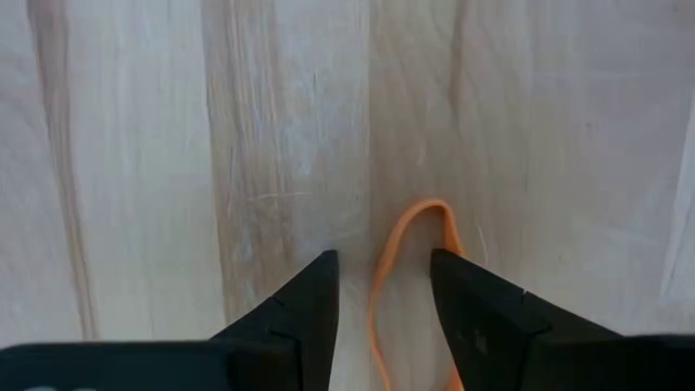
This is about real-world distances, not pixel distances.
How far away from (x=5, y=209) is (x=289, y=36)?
0.095 metres

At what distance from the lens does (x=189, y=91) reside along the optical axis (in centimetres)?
9.4

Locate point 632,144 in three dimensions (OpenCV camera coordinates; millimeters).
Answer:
(79, -15, 98)

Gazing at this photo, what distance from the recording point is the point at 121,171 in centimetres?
9.8

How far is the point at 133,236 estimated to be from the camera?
0.102m

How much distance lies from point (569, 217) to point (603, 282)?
0.080 ft

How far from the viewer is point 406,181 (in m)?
0.099

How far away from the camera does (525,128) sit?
9.7 centimetres

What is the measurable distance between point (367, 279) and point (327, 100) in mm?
53

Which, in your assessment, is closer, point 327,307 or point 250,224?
point 327,307

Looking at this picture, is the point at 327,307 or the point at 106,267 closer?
the point at 327,307

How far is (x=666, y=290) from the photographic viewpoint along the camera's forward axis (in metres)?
0.107

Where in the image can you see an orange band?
[404,261]

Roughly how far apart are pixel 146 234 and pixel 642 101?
0.144 metres

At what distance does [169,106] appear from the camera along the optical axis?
95mm

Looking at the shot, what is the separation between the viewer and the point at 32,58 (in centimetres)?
9.2

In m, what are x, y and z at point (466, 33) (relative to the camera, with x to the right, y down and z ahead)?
(0.030, -0.044, 0.092)
